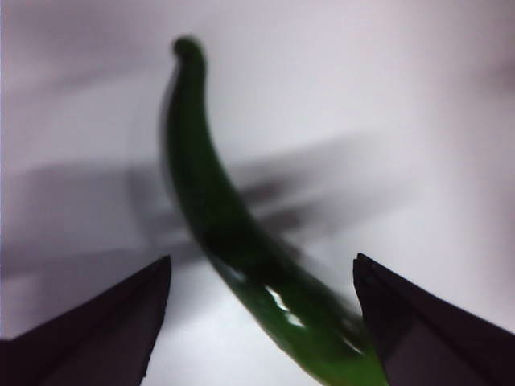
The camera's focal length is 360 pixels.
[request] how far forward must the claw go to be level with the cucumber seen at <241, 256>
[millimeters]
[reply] About 6 mm
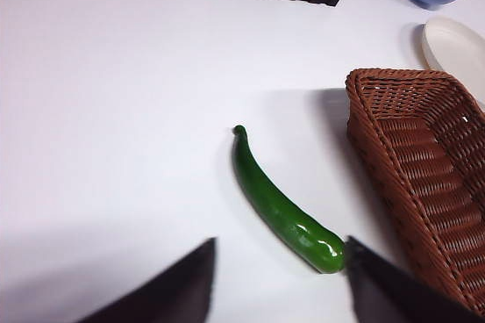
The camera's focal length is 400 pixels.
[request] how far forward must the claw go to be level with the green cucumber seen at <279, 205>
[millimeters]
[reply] About 182 mm
